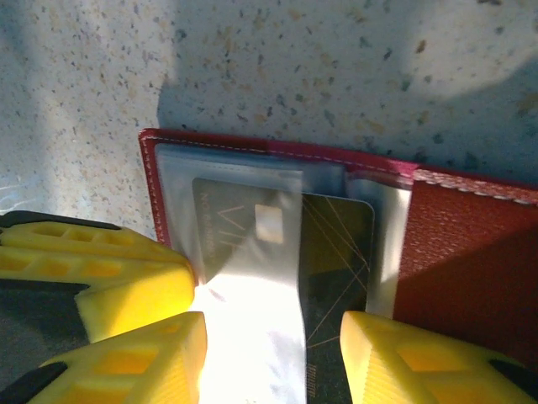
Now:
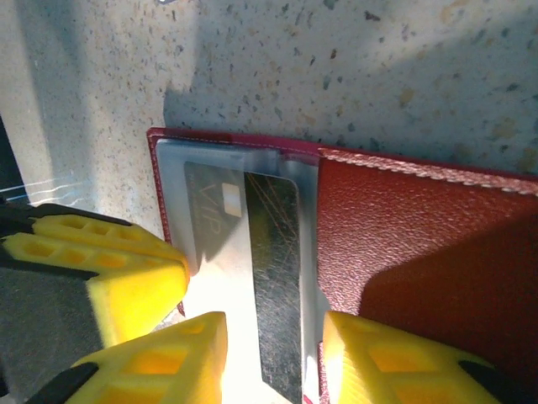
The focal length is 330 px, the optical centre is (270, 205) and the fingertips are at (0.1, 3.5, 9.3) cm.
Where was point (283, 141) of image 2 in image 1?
[349, 155]
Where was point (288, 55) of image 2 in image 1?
[351, 46]
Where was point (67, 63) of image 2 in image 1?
[8, 48]
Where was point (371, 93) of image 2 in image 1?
[475, 97]
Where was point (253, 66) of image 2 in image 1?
[294, 58]
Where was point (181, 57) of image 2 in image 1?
[183, 45]
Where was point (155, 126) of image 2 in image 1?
[150, 127]
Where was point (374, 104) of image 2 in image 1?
[477, 111]
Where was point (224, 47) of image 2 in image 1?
[250, 34]
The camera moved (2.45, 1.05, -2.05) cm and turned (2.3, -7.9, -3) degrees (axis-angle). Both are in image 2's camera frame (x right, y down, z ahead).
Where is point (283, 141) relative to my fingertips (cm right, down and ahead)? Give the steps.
Match in image 1: (349, 155)
Lens distortion: small
Corrected for the turn = (349, 155) rotated by (-2.3, 7.9, 3) degrees = (401, 172)
Shift in x = 401 - 283 = 118 px
Pixels from centre = 401 - 270 = 131 px
Depth = (focal length · move right - pixels from centre · move ahead) / shift = (330 · 2.45 - 131 · (-2.05)) / 118 = (808.5 - (-268.55)) / 118 = 1077.05 / 118 = 9.1 cm
Right of the camera = (x - centre x) · depth / focal length = (283 - 270) · 9.1 / 330 = 0.4 cm
Down from the camera = (y - centre y) · depth / focal length = (141 - 205) · 9.1 / 330 = -1.8 cm
From the fingertips = (right, down, depth) - fingertips = (0.4, -1.8, 9.1) - (0.1, 3.5, 9.3) = (0.3, -5.3, -0.2) cm
Between the fingers? no
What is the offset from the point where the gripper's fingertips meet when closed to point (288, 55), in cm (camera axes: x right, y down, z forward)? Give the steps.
Match in image 1: (351, 46)
Lens distortion: small
Corrected for the turn = (351, 46) rotated by (-2.3, 7.9, 3) degrees = (408, 61)
Shift in x = 408 - 288 = 120 px
Pixels from centre = 408 - 270 = 138 px
Depth = (focal length · move right - pixels from centre · move ahead) / shift = (330 · 2.45 - 138 · (-2.05)) / 120 = (808.5 - (-282.9)) / 120 = 1091.4 / 120 = 9.1 cm
Right of the camera = (x - centre x) · depth / focal length = (288 - 270) · 9.1 / 330 = 0.5 cm
Down from the camera = (y - centre y) · depth / focal length = (55 - 205) · 9.1 / 330 = -4.1 cm
From the fingertips = (right, down, depth) - fingertips = (0.5, -4.1, 9.1) - (0.1, 3.5, 9.3) = (0.4, -7.6, -0.2) cm
Between the fingers? no
